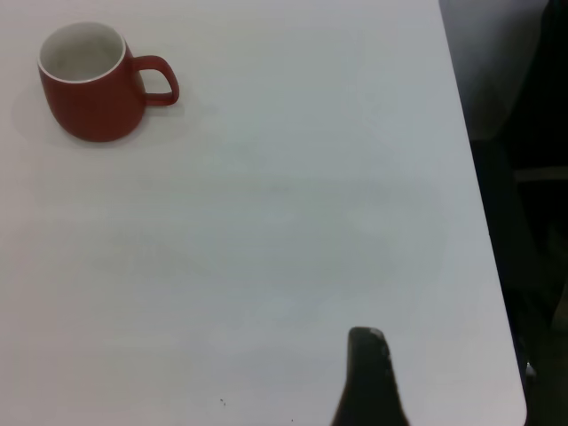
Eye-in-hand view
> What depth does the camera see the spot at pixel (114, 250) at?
49.7 centimeters
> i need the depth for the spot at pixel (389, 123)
58.9 centimeters
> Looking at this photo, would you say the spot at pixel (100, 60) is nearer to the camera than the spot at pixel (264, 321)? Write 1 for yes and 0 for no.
0
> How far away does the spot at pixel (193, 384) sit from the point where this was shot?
44.4 centimeters
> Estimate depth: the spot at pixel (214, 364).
45.3 centimeters
